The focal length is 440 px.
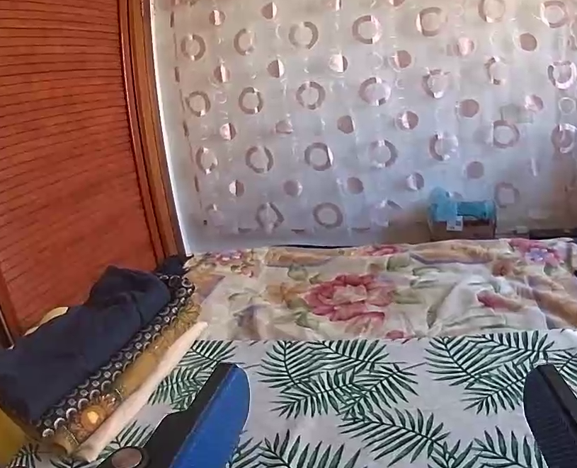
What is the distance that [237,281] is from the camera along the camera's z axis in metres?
1.419

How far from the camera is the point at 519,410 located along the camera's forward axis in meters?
0.348

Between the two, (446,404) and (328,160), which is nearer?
(446,404)

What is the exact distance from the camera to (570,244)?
4.193ft

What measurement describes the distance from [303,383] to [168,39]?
2.284 meters

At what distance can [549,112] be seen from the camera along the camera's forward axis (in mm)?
1789

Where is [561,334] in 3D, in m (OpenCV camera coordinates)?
(0.322, 0.120, 0.441)

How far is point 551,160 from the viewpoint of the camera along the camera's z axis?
6.064 feet

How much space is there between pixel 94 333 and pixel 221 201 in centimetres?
198.1

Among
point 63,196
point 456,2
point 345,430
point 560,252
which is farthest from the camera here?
point 456,2

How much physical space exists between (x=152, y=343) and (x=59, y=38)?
972 mm

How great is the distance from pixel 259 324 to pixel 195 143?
4.941 ft

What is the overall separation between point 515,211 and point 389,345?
1795mm

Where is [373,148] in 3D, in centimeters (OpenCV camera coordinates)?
(41.0, -42.5, 212.3)

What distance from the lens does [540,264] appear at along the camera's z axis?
1.193m

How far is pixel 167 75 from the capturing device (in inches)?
90.40

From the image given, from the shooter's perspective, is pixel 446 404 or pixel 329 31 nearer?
pixel 446 404

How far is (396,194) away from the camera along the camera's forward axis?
2156 millimetres

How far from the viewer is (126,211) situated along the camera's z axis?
1.343 meters

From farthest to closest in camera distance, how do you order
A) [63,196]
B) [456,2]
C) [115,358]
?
1. [456,2]
2. [63,196]
3. [115,358]

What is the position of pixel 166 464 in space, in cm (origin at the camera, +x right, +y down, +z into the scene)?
(-2.8, 4.7, 8.2)

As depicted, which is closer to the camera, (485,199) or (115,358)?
(115,358)

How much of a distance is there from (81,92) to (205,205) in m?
1.366
